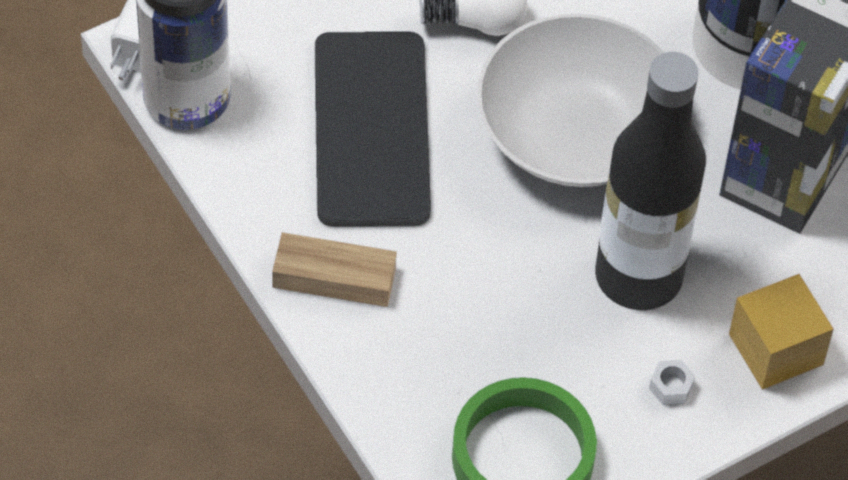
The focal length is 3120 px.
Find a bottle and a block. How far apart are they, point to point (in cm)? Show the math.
Bottle: pixel (653, 192), depth ≈ 195.9 cm
Block: pixel (334, 269), depth ≈ 206.2 cm
Difference across the image ≈ 20.9 cm
Depth difference = 206.2 − 195.9 = 10.3 cm
Total distance = √(difference across the image² + depth difference²) = √(20.9² + 10.3²) = 23.3 cm
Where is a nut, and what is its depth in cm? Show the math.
Location: (673, 371)
Edges: (662, 404), (681, 360)
Apparent size = √((681 − 662)² + (404 − 360)²) = 48 px
Real size ≈ 3.2 cm
Distance = focal length × real size ÷ apparent size = 3120 × 3.2 ÷ 48 = 208.0 cm
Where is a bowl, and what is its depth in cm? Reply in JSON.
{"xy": [565, 94], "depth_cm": 216.5}
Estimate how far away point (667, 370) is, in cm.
204.3
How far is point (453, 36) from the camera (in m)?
2.19
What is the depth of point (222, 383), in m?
2.98
